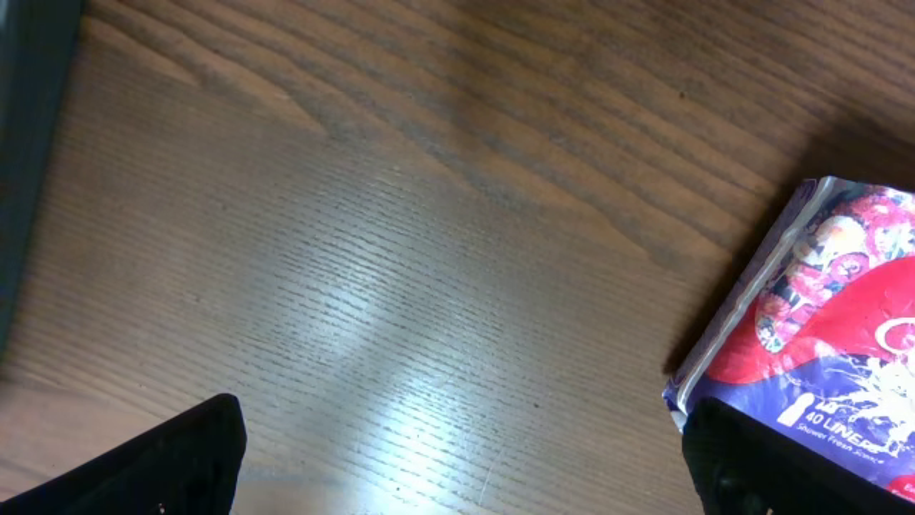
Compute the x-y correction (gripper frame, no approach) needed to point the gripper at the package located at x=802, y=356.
right: 13.2 cm, down: 3.9 cm
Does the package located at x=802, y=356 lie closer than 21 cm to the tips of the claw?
yes
